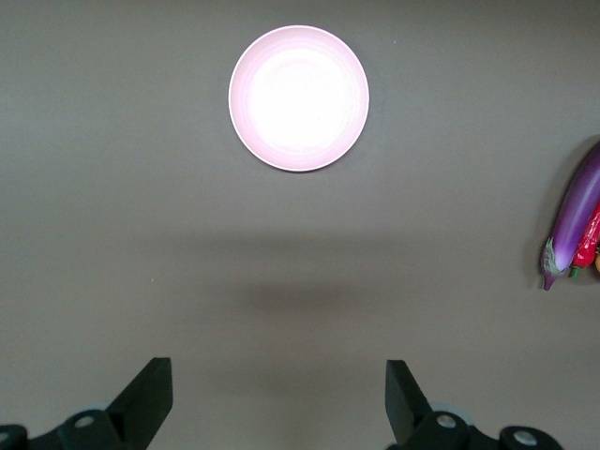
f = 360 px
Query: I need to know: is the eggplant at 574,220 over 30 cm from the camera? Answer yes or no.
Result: Yes
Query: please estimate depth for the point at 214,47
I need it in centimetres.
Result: It's roughly 52.0 cm from the lens.
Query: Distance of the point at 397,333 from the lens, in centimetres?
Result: About 58.5 cm.
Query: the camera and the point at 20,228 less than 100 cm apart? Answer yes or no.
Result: Yes
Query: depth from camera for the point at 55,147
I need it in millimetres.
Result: The depth is 546 mm.
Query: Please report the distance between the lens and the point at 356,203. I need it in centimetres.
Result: Close to 55.3 cm.
